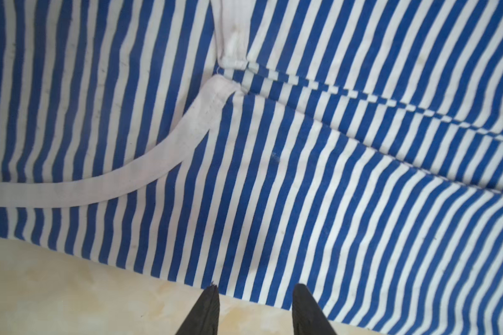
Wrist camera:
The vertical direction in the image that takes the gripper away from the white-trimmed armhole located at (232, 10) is down.
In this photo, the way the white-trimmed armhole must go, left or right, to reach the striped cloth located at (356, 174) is right.
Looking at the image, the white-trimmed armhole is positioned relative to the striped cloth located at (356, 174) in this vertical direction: up.
